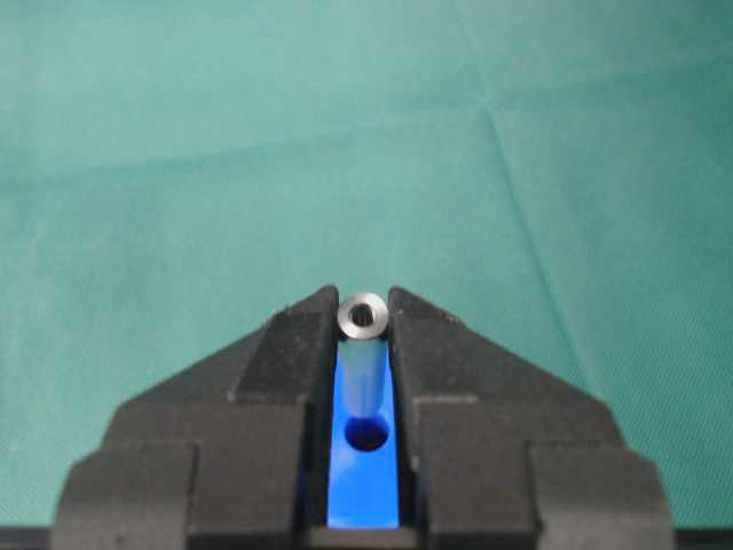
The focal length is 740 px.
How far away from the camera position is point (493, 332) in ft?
0.945

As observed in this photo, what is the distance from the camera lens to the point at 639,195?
12.42 inches

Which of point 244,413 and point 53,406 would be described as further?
point 53,406

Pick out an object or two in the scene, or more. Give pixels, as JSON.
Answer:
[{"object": "shaft", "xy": [363, 359]}]

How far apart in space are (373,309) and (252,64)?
0.258 meters

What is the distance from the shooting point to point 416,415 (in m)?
0.101

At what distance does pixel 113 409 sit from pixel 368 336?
17.6cm

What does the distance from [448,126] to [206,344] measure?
0.147m

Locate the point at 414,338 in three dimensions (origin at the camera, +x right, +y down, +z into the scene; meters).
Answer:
(0.008, 0.008, 0.120)

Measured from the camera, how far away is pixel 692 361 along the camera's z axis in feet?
0.910

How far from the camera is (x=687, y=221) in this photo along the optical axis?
308mm

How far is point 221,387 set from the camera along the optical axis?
0.326ft

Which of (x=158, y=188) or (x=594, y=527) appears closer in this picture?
(x=594, y=527)

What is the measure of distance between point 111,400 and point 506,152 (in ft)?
0.642

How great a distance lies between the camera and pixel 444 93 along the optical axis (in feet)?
1.147

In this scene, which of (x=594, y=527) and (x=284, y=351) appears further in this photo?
(x=284, y=351)

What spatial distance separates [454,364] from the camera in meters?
0.109

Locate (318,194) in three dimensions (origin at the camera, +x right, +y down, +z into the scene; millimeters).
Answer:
(-19, -40, 326)
